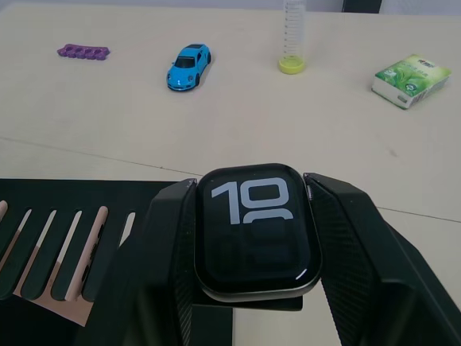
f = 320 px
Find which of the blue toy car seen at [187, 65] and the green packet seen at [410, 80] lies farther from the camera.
The blue toy car.
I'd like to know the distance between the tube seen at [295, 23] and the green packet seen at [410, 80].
Around 15.5 cm.
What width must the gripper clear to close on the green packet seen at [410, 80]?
Around 7.7 cm.
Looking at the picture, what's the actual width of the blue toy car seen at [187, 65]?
Around 4.2 cm.
